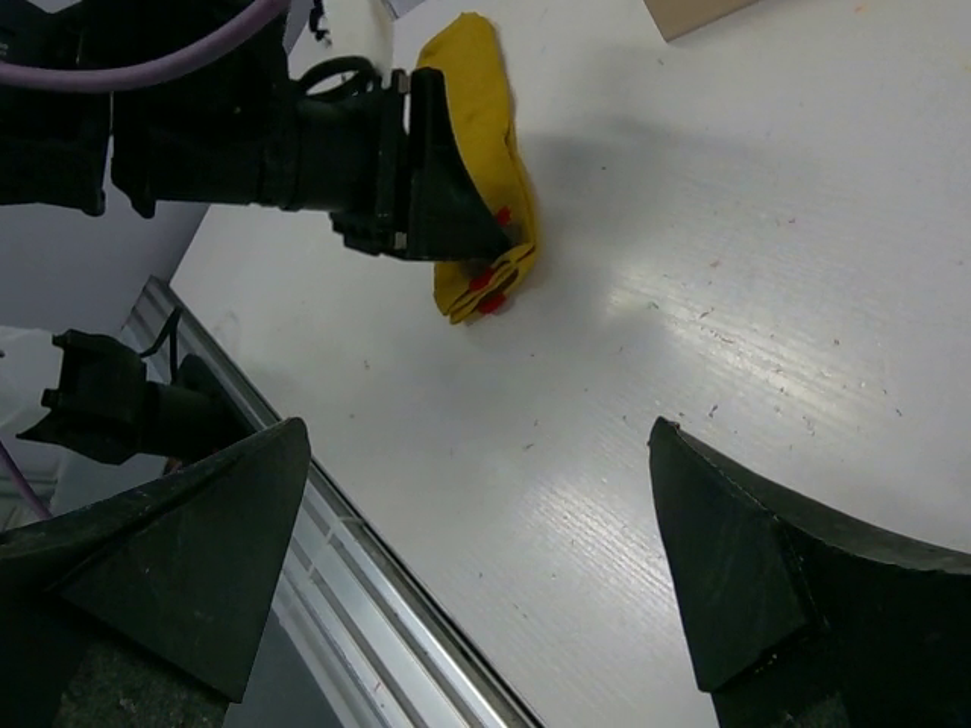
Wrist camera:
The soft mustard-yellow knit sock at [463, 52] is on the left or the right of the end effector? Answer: Left, no doubt.
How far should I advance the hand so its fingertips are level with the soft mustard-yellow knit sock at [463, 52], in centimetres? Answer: 42.6 centimetres along the approach axis.
